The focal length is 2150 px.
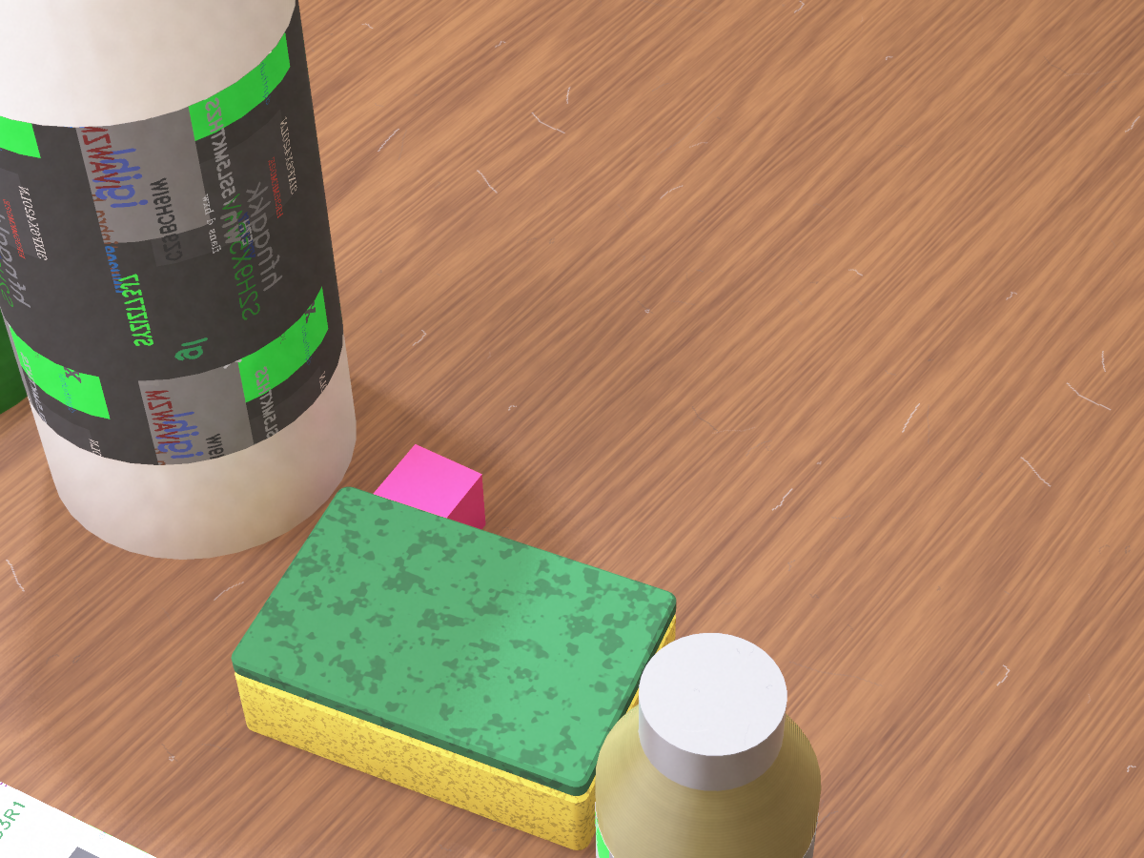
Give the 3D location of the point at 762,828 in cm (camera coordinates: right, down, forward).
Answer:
(3.9, 8.2, 44.2)

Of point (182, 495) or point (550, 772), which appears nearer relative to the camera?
point (550, 772)

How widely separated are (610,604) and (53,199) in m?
0.168

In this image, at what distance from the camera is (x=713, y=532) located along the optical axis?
0.596 metres

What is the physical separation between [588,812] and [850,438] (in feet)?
0.507

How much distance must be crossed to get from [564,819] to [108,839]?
115 millimetres

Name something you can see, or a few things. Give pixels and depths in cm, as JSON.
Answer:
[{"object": "sponge", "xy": [451, 662], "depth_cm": 52.9}]

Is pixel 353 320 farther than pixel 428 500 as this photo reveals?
Yes

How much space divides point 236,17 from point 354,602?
0.151 metres

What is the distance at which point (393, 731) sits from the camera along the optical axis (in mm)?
524

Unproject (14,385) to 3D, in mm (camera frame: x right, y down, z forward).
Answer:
(-163, -13, 627)

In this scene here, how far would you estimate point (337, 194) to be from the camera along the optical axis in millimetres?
690

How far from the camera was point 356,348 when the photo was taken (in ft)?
2.116

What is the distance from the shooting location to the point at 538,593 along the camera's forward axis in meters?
0.543

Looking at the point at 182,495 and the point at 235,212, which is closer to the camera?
the point at 235,212

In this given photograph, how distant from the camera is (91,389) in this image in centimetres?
54.4

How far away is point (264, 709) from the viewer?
1.776 ft

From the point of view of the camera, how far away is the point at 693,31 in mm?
743
